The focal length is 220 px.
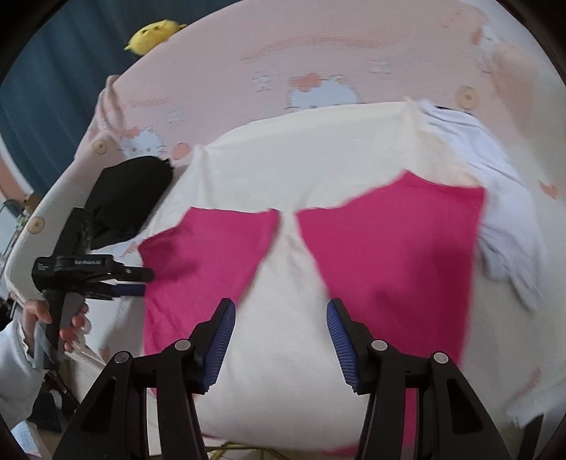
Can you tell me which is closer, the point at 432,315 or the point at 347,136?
the point at 432,315

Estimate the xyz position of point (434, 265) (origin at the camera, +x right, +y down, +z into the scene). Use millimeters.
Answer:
(161, 24, 188)

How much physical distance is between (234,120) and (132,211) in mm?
367

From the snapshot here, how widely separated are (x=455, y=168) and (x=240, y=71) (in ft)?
1.766

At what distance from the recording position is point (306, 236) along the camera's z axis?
26.8 cm

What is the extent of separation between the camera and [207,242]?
12.12 inches

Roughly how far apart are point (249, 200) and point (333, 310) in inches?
10.79

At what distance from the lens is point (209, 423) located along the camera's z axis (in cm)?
17.0

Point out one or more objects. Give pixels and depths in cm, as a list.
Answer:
- black garment [123, 197]: 36.3 cm
- cartoon-cat bedspread [247, 71]: 42.8 cm
- cream garment [283, 170]: 37.1 cm

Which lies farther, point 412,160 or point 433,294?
point 412,160

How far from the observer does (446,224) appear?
7.92 inches

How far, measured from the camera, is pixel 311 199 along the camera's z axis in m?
0.311

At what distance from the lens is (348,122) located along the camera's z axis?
0.411m

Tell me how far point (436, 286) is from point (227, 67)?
64.4 centimetres

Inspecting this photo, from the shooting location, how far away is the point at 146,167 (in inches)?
16.46

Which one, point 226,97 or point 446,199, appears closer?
point 446,199

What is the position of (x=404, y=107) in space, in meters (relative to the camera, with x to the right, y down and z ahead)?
(0.283, -0.315, 0.370)

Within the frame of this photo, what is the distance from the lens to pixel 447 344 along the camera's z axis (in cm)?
14.3
